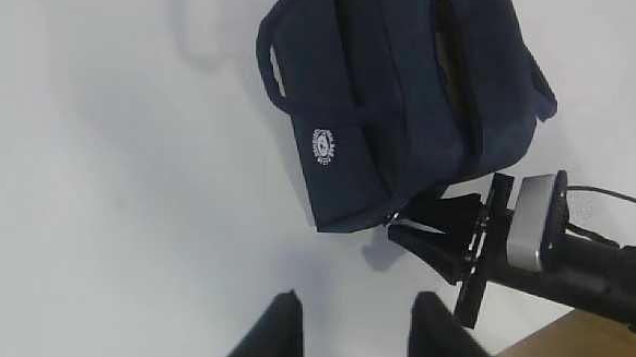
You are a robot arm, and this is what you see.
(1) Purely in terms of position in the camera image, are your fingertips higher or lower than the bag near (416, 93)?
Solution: lower
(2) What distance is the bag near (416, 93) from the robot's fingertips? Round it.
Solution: approx 22 centimeters
